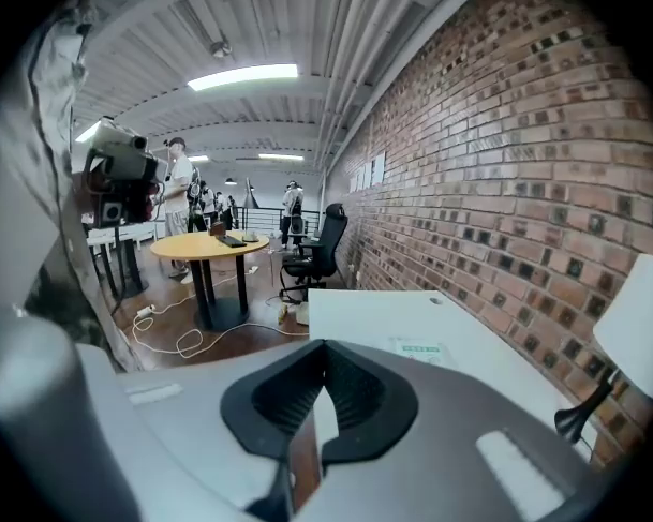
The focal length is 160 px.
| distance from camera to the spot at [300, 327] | 1.39 meters |
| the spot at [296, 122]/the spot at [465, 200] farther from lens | The spot at [296, 122] |
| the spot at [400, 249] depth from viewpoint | 1.00 meters |
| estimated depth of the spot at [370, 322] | 0.43 meters |
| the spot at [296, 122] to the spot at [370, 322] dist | 4.07 meters |
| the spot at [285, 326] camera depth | 1.38 meters |
